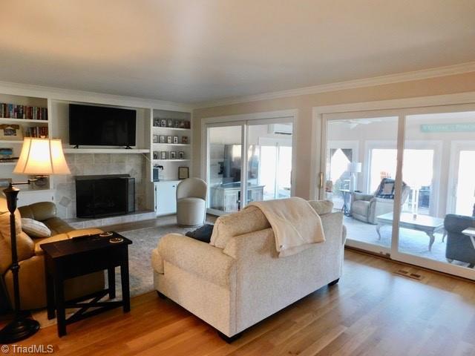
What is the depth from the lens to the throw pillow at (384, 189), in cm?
436.3
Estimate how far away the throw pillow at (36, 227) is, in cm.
299.2
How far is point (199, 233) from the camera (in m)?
2.79
